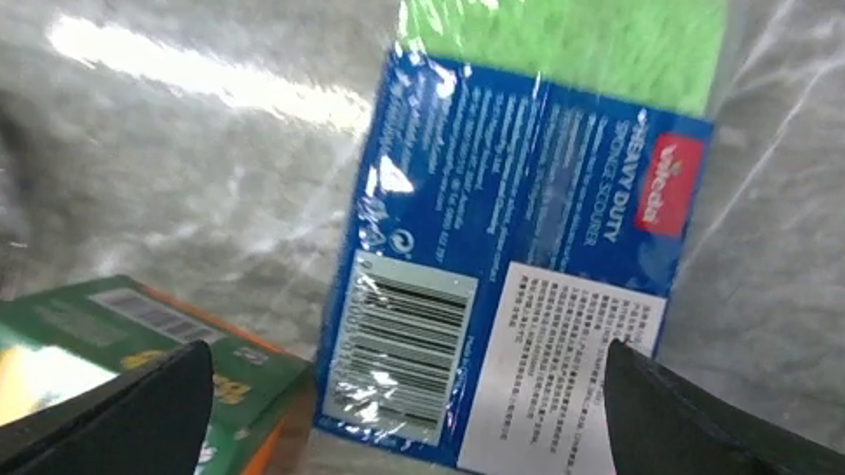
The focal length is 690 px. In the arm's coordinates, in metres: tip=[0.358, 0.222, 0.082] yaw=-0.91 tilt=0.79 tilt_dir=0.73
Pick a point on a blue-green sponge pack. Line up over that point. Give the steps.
Blue-green sponge pack: pixel (528, 228)
Where the gripper would land: (407, 353)
Gap right in the picture ~ 0.028 m
Gap up in the picture ~ 0.029 m
Picture right, in the arm's axes = (cos(yaw), sin(yaw)) = (cos(-0.91), sin(-0.91)) = (0.614, -0.790)
Picture up, in the arm's axes = (-sin(yaw), cos(yaw)) = (0.790, 0.614)
Move = gap right * picture right + gap up * picture up = 0.028 * (0.614, -0.790) + 0.029 * (0.790, 0.614) = (0.040, -0.004) m
New position = tip + move = (0.358, 0.222) + (0.040, -0.004) = (0.398, 0.218) m
Distance to move = sqrt(0.040**2 + (-0.004)**2) = 0.040 m
Already lined up (within 0.02 m)? 0.040 >= 0.02, so no
